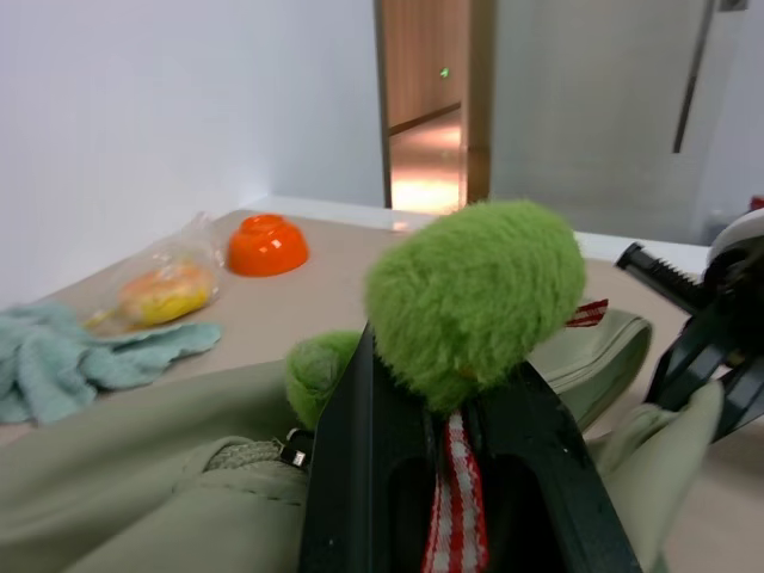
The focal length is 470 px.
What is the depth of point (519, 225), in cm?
6.9
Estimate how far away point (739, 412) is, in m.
0.165
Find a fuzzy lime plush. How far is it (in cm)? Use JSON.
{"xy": [462, 299], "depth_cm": 6.4}
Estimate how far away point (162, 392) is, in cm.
11.3
